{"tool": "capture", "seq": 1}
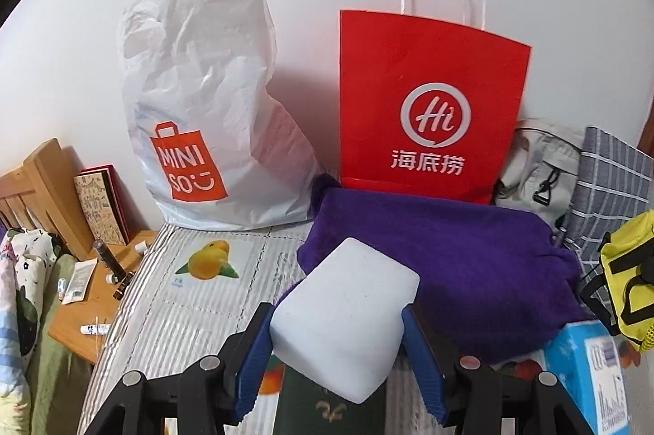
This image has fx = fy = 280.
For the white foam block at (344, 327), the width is 49 mm.
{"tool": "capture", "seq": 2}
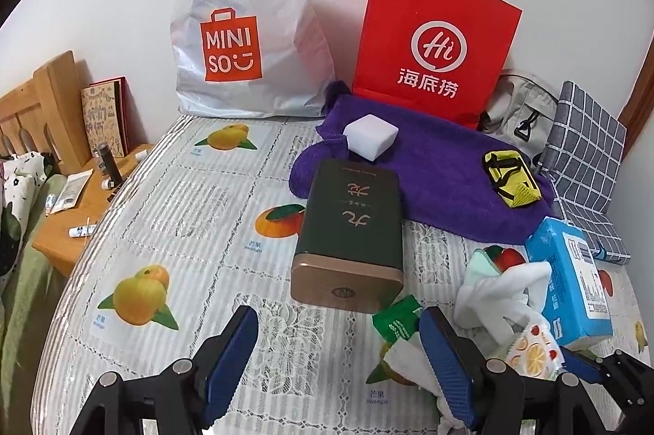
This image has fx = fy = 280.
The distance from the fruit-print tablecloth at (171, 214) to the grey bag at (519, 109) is 560 mm.
